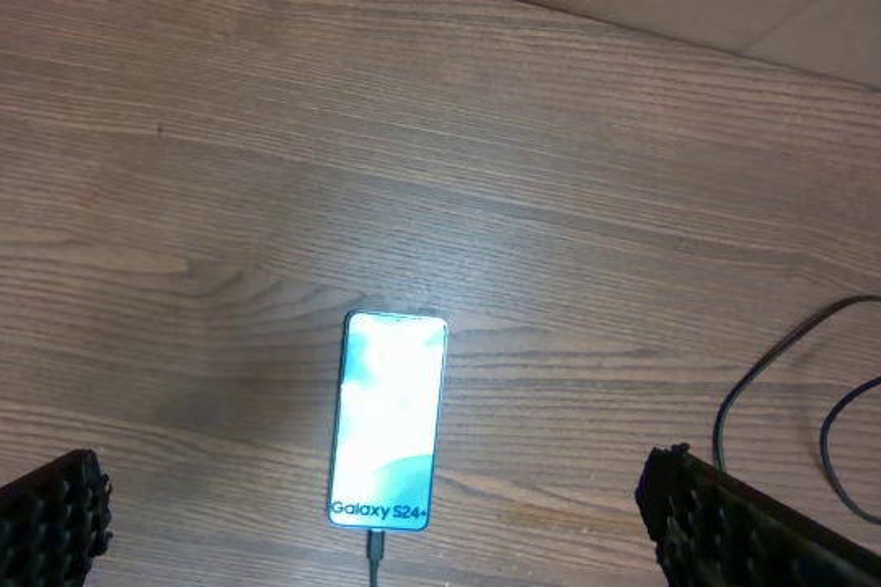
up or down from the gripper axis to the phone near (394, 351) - Down.
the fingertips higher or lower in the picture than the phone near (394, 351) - Lower.
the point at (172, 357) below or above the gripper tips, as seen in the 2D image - Above.
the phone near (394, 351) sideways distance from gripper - 2.0 centimeters right.
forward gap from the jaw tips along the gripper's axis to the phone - 26.3 centimeters.
